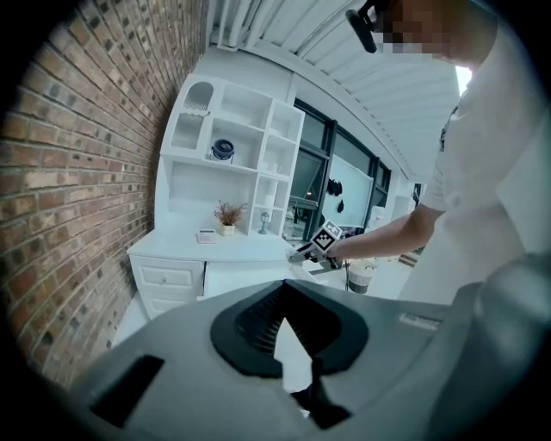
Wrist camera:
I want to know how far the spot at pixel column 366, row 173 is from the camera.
271.8 cm or so.
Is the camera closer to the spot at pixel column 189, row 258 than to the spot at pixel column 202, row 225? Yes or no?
yes
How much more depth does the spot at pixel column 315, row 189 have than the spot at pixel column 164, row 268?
Looks like 159.0 cm.
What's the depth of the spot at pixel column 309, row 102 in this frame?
159.5 cm from the camera.
